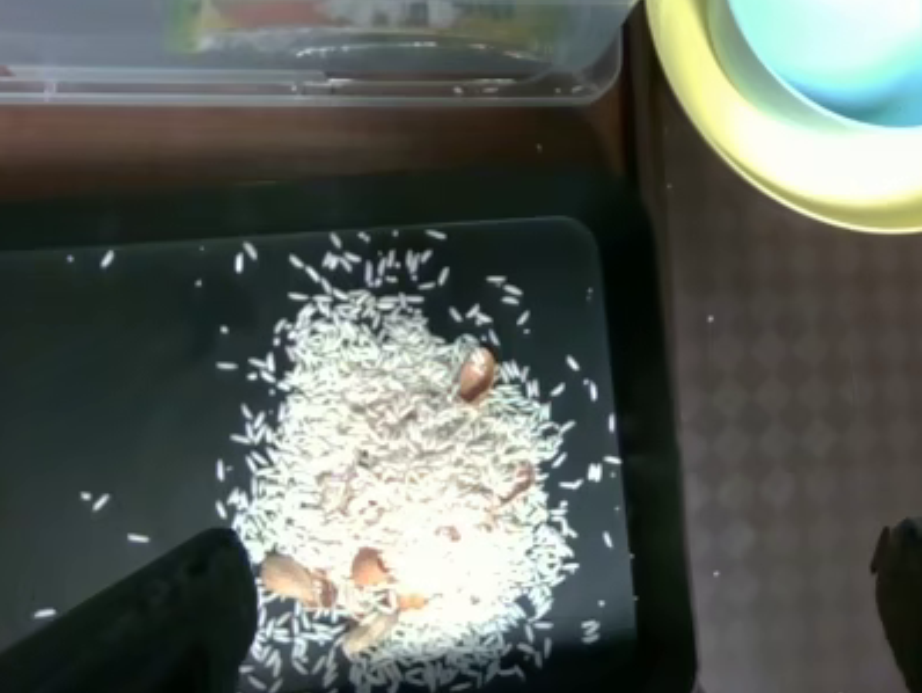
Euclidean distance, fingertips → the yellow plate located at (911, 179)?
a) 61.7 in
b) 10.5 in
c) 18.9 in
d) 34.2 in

b

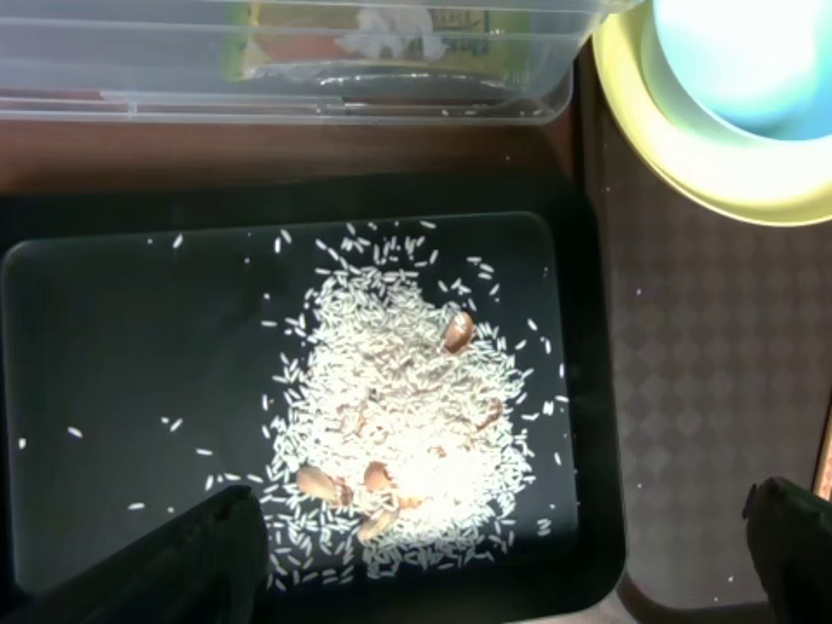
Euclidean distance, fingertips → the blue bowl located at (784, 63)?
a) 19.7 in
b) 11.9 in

b

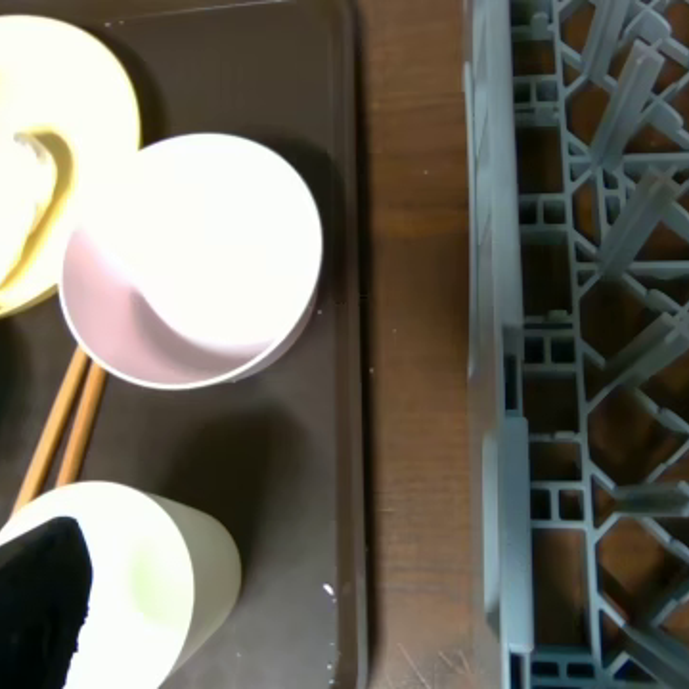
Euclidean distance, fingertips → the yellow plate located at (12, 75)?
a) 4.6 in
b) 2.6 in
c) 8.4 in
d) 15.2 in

d

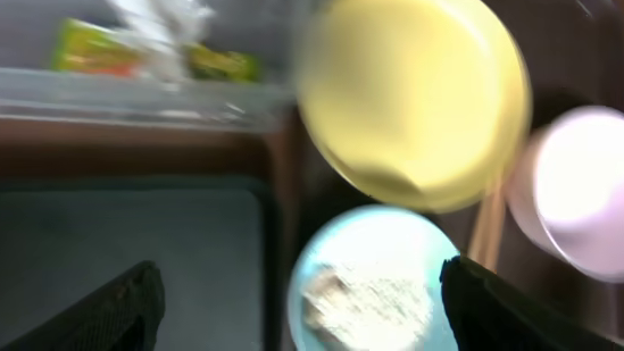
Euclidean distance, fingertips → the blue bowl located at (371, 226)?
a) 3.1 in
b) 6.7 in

b

